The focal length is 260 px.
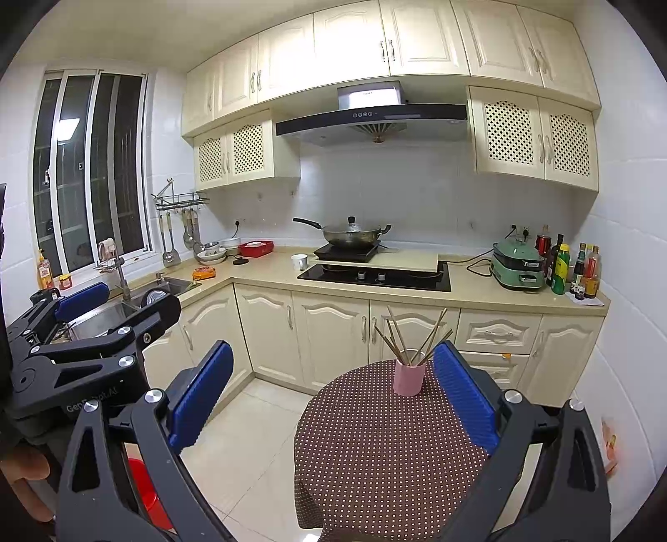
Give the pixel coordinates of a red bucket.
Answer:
(146, 492)

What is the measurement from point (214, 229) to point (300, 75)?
1.360 metres

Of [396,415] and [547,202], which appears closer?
[396,415]

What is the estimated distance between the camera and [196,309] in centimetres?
116.7

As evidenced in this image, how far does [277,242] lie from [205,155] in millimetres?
869

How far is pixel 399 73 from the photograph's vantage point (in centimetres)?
86.4

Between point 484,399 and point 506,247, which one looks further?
point 506,247

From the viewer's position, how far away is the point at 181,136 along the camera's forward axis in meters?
1.450

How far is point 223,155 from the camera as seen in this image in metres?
1.490

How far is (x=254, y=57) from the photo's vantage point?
1.070m

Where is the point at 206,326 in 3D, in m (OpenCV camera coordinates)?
(-0.670, 0.290, 1.227)

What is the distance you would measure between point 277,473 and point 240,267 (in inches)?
47.64

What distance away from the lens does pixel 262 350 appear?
1.505m

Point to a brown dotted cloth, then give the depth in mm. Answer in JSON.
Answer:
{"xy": [375, 450], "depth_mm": 456}

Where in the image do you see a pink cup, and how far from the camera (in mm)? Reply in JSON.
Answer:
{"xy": [409, 377], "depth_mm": 591}

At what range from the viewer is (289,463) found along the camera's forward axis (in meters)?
1.009

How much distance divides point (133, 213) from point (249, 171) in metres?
0.849

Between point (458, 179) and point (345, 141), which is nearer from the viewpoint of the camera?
point (458, 179)

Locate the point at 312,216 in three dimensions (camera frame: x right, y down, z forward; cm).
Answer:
(-13.6, -37.7, 172.8)

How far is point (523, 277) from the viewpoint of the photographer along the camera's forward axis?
3.009 ft
